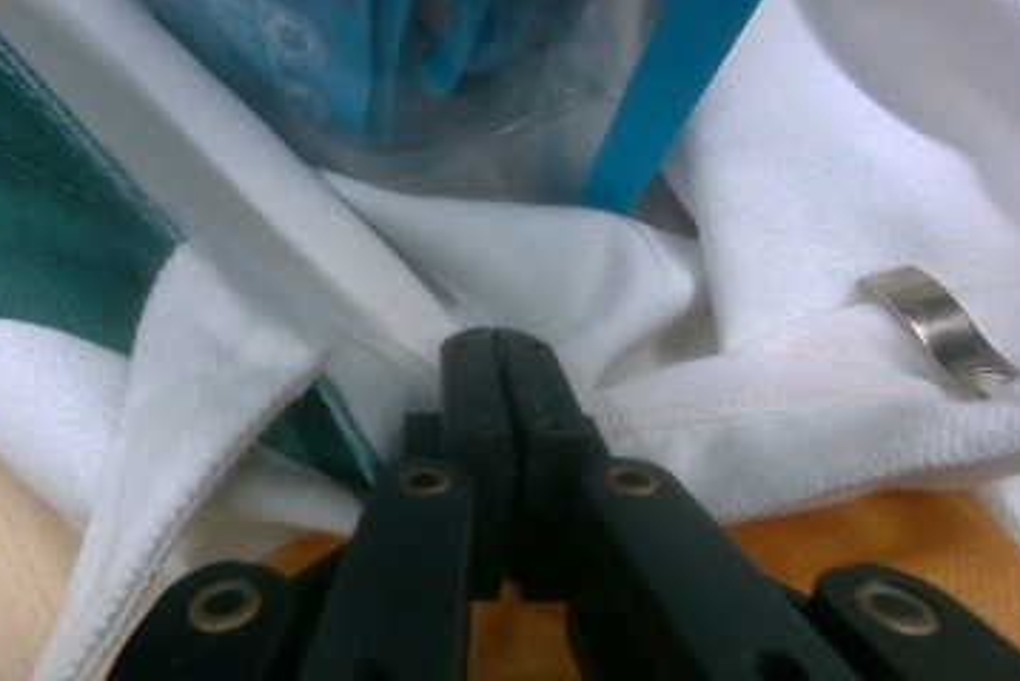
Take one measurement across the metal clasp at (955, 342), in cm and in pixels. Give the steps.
Real size ≈ 3.5 cm
Edges: (888, 274), (998, 386)
Size in the image = √((998 - 888)² + (386 - 274)²) = 157 px
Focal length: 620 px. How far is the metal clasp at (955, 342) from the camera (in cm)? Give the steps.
Depth = focal length · real size / size in the image = 620 · 3.5 / 157 = 13.8 cm
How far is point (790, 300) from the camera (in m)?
0.150
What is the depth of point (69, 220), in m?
0.130
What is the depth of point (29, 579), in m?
0.115
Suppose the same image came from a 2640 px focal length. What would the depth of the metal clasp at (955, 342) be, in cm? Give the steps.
Depth = focal length · real size / size in the image = 2640 · 3.5 / 157 = 58.9 cm
